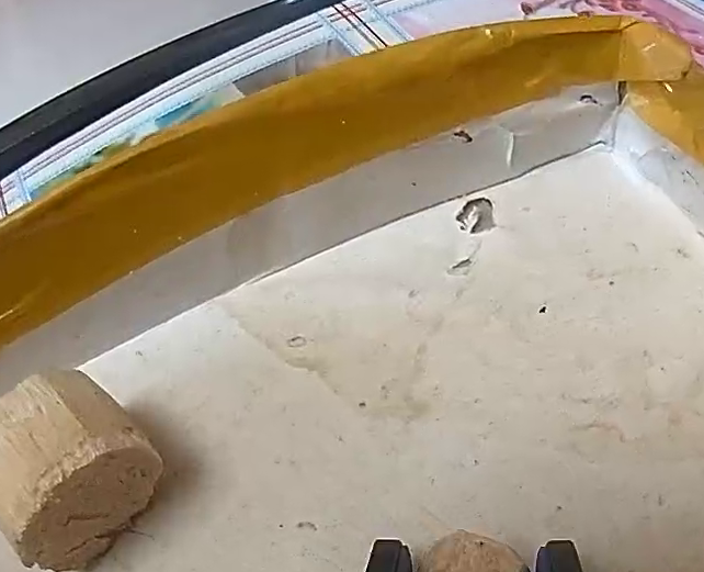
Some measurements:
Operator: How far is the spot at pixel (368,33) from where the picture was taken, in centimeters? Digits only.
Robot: 25.0
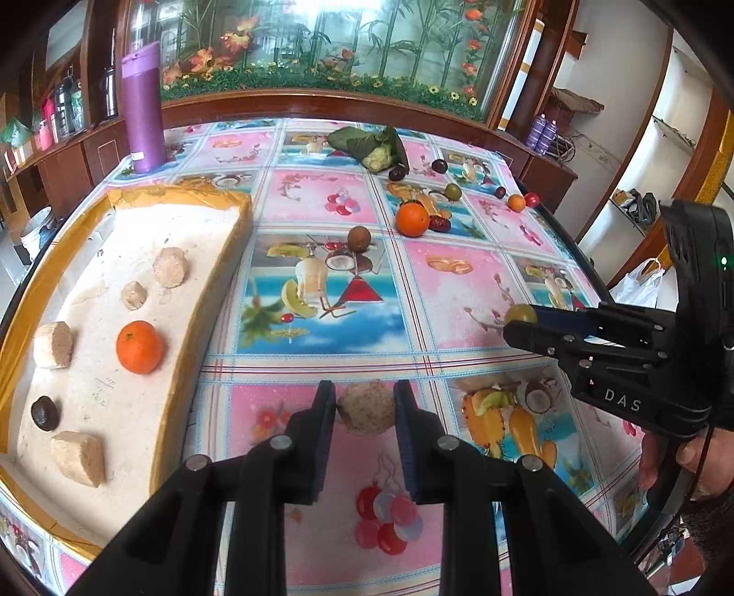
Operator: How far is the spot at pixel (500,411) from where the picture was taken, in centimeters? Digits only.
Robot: 18.3
